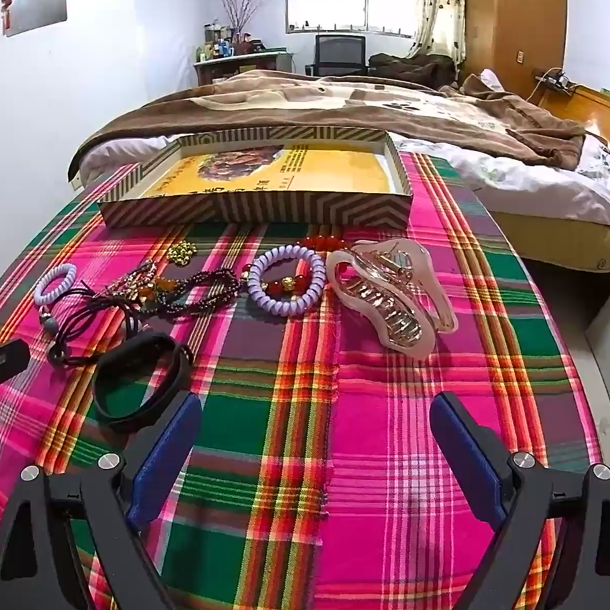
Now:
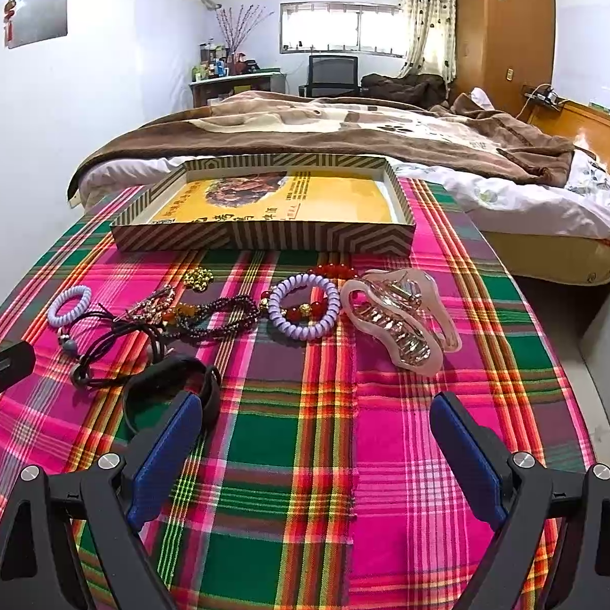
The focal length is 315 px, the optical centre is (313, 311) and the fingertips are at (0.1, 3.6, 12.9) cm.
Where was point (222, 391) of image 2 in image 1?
[194, 370]
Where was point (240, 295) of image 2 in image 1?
[221, 269]
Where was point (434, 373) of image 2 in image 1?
[426, 355]
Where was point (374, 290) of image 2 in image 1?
[360, 261]
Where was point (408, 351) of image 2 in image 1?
[399, 330]
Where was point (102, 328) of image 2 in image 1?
[83, 305]
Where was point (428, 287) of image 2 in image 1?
[421, 259]
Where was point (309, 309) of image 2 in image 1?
[292, 283]
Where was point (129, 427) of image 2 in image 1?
[98, 407]
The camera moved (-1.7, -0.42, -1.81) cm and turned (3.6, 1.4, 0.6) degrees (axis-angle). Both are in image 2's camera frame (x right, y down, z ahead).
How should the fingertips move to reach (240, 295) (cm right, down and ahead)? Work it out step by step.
Match in image 1: (221, 269)
Lens distortion: too large to triangulate
Depth by eye ≈ 24.0 cm
Right of the camera = (x − centre x) × depth / focal length = (240 − 313) × 24.0 / 315 = -5.6 cm
Down from the camera = (y − centre y) × depth / focal length = (295 − 311) × 24.0 / 315 = -1.2 cm
From the fingertips = (right, down, depth) − fingertips = (-5.6, -1.2, 24.0) − (0.1, 3.6, 12.9) = (-5.7, -4.8, 11.1) cm
Would closing now pinch that exact spot? no
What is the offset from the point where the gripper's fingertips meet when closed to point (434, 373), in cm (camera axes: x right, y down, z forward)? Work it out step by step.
Match in image 1: (426, 355)
Lens distortion: too large to triangulate
Depth by eye ≈ 17.9 cm
Right of the camera ≈ 7.4 cm
Down from the camera ≈ 3.8 cm
From the fingertips = (right, down, depth) − fingertips = (7.4, 3.8, 17.9) − (0.1, 3.6, 12.9) = (7.3, 0.2, 5.0) cm
Would closing now pinch that exact spot? no
